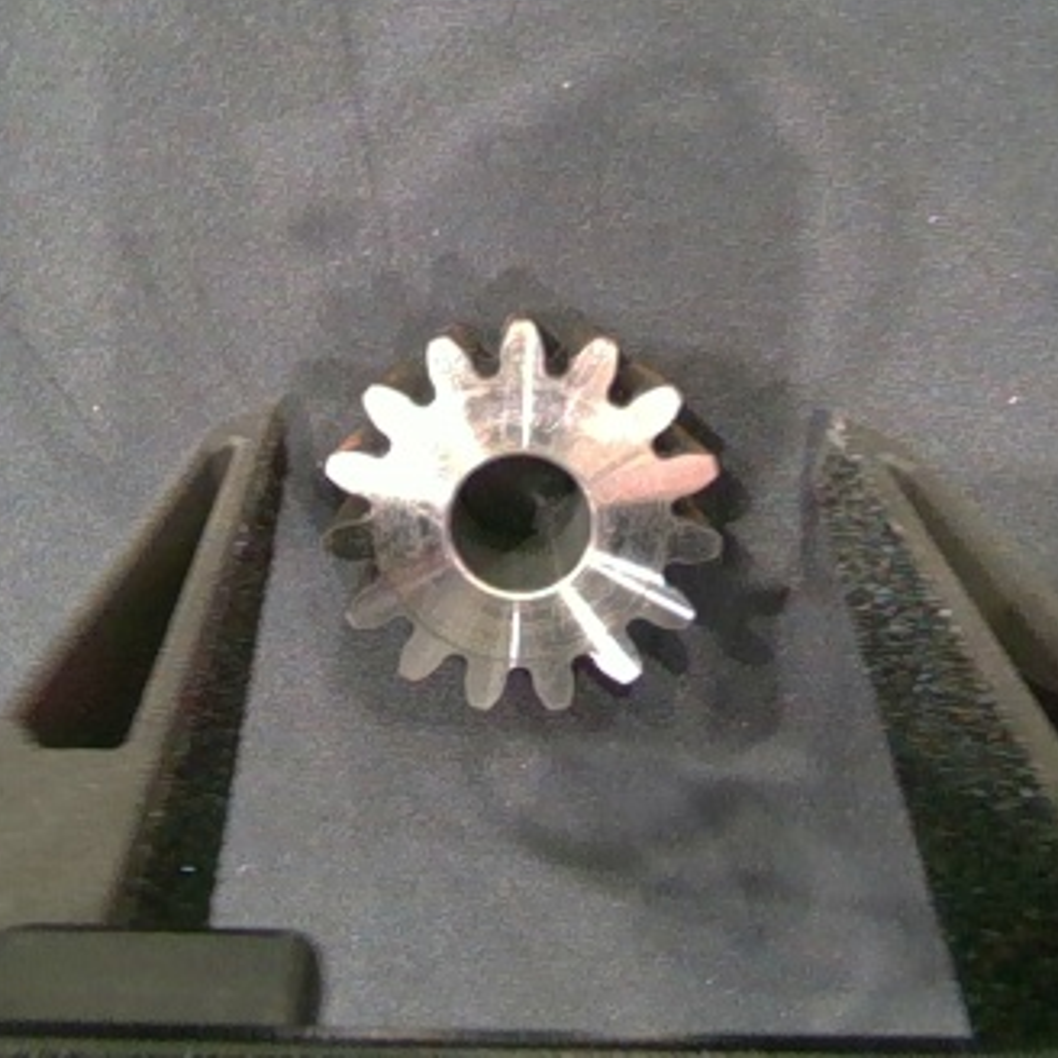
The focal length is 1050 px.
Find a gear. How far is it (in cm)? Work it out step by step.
Location: (524, 530)
Edges: (502, 345), (559, 708)
Span in pixels = sqrt((559 - 502)^2 + (708 - 345)^2) = 367 px
Actual span ≈ 4.2 cm
Depth = focal length * actual span / span in pixels = 1050 * 4.2 / 367 = 12.0 cm
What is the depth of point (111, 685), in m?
0.086
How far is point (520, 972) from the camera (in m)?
0.150
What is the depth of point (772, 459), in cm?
13.3
